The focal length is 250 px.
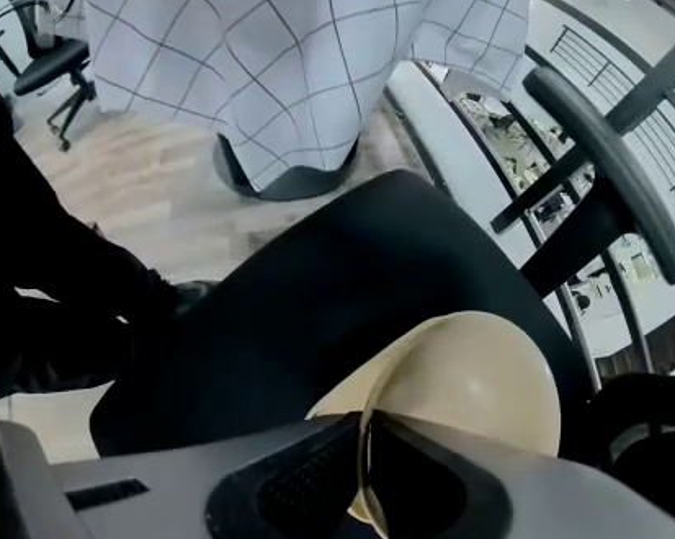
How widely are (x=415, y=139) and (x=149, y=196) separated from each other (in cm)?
110.0

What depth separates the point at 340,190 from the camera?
86.6cm

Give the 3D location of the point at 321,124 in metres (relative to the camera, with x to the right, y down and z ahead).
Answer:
(-0.024, -0.181, 0.290)

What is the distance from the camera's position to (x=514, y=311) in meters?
0.244

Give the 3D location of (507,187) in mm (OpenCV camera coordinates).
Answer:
(604, -314, 748)

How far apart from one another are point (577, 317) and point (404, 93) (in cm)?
126.3

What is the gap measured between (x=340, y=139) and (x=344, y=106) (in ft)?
0.135

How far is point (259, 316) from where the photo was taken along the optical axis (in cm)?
23.3

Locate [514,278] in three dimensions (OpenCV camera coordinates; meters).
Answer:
(0.217, 0.008, 0.257)

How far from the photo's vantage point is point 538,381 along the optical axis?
10.4cm

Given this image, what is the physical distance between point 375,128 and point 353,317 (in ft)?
3.495

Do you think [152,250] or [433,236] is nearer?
[433,236]

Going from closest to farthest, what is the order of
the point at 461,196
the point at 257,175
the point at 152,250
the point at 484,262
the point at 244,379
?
the point at 244,379 < the point at 484,262 < the point at 257,175 < the point at 152,250 < the point at 461,196

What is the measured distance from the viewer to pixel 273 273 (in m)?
0.249

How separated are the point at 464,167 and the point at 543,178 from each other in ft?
1.201

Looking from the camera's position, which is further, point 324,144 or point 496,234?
point 496,234

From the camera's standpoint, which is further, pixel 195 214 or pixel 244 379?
pixel 195 214

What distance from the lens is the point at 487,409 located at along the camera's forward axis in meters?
0.113

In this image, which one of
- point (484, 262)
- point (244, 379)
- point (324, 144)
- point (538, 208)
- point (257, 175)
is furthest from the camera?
point (538, 208)

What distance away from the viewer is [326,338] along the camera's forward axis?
22.9cm

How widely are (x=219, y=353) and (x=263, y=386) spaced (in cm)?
5.3

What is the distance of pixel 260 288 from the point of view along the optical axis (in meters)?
0.243

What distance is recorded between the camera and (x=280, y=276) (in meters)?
0.248
